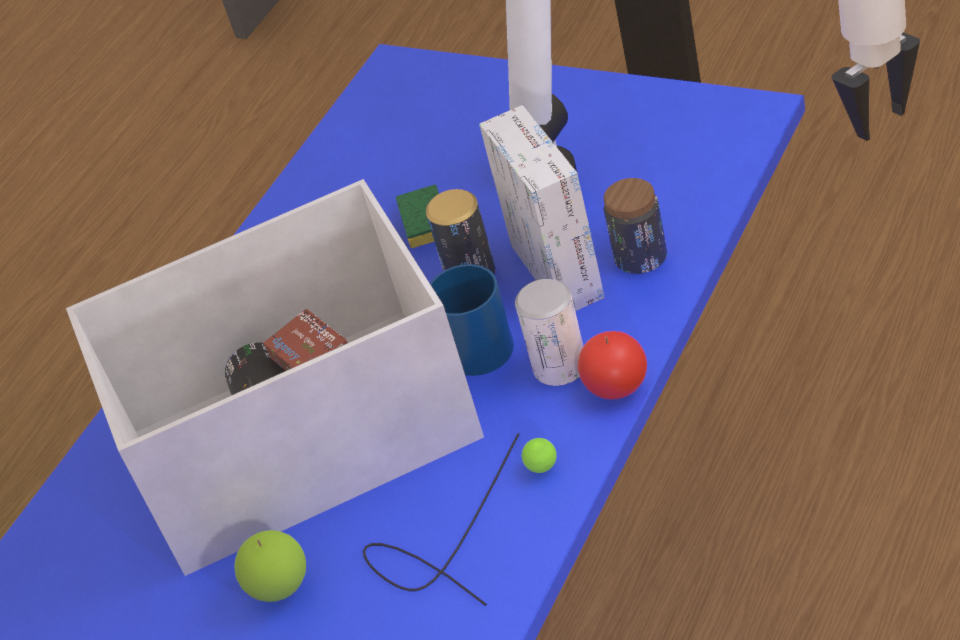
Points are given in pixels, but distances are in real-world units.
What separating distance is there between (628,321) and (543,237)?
159mm

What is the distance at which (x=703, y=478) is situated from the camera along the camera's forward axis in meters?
3.123

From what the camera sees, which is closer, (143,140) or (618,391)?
(618,391)

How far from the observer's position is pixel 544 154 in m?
2.080

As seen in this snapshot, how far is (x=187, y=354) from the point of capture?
2143 millimetres

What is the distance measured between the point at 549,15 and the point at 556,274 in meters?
0.317

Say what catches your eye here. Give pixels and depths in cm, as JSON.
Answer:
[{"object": "jar", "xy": [634, 226], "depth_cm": 214.0}, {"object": "box", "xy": [542, 204], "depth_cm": 205.2}]

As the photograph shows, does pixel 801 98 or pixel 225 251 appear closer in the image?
pixel 225 251

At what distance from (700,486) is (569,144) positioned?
0.920m

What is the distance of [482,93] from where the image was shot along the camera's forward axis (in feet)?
8.328

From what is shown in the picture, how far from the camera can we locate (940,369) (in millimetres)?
3189

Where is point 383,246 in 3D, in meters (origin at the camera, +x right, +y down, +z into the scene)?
(-0.118, -0.090, 2.135)

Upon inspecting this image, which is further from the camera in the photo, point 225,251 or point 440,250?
point 440,250

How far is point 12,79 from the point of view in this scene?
178.23 inches

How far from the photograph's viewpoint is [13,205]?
4.136 meters

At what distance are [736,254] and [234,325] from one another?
1.597 m

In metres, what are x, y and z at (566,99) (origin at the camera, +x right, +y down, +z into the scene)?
(0.123, -0.313, 2.487)

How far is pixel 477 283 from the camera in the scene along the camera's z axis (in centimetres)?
214.0
